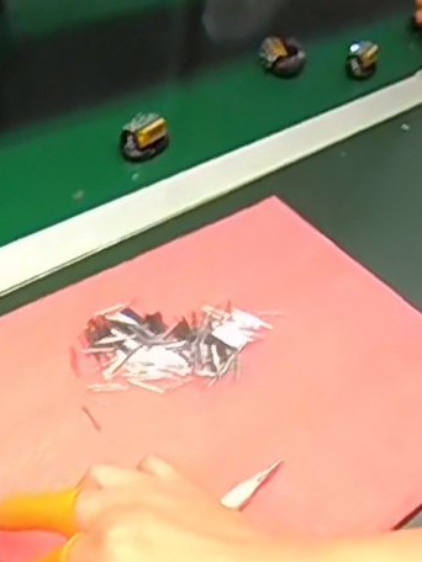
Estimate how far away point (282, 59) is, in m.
0.84
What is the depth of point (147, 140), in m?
0.69
